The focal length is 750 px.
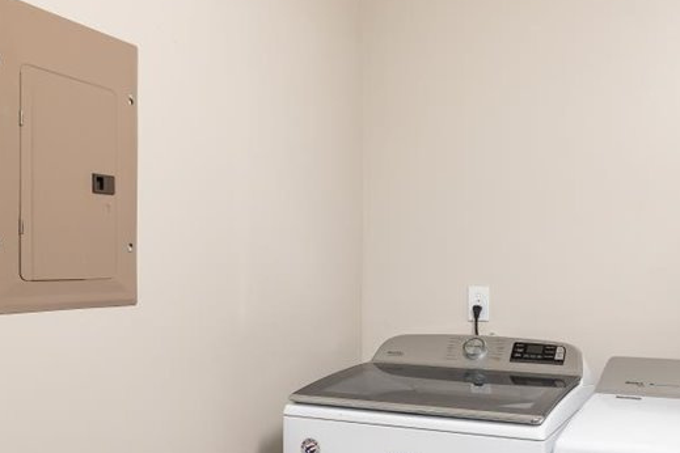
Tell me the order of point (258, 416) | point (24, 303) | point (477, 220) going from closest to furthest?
point (24, 303) → point (258, 416) → point (477, 220)

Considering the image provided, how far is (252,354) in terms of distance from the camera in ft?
6.58

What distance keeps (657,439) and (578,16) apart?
1.40 m

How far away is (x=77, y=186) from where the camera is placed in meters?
1.50

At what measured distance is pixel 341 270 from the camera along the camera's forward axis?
2514 mm

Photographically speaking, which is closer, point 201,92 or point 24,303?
point 24,303

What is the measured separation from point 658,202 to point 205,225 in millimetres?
1352

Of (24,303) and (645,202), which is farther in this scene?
(645,202)

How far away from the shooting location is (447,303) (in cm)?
251

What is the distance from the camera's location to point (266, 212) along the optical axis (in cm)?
211

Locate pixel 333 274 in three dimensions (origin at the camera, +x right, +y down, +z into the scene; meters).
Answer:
(-0.02, 0.16, 2.47)

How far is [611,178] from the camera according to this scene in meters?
2.32

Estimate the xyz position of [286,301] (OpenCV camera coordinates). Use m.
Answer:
(-0.15, 0.22, 2.18)

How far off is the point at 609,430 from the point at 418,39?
152 centimetres

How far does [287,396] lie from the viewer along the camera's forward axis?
2.16 metres

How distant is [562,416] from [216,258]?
3.09ft

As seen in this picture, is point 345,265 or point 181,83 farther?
point 345,265

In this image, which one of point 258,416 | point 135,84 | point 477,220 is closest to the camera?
point 135,84

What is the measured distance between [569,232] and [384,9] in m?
1.02

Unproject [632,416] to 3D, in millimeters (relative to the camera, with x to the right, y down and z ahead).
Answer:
(741, 481, 1795)

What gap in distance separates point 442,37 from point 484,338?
103 cm

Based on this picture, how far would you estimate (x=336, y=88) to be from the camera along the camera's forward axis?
255 cm

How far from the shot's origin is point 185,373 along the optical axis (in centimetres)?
176
